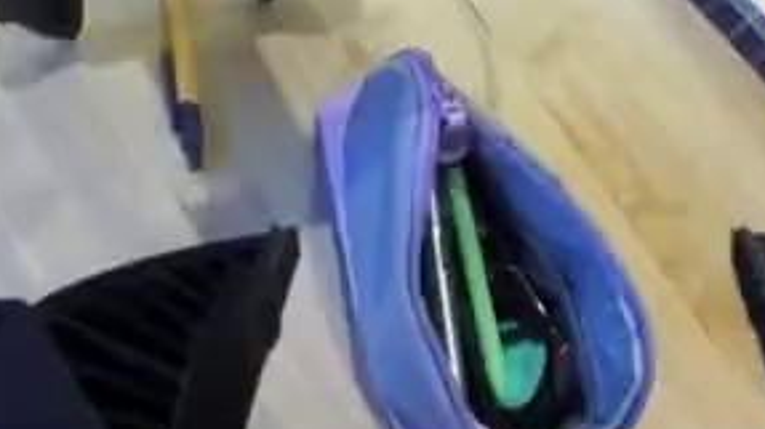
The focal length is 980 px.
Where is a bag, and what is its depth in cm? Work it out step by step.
Pixel: (403, 126)
Opposite edges: (353, 336), (577, 208)
Span in the image = sqrt((577 - 353)^2 + (336 - 208)^2) = 258 px
Physical span: about 12.0 cm
Depth = focal length * physical span / span in the image = 980 * 12.0 / 258 = 45.6 cm
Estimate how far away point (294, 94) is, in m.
0.513
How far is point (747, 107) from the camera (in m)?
0.650
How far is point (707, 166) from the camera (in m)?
0.616
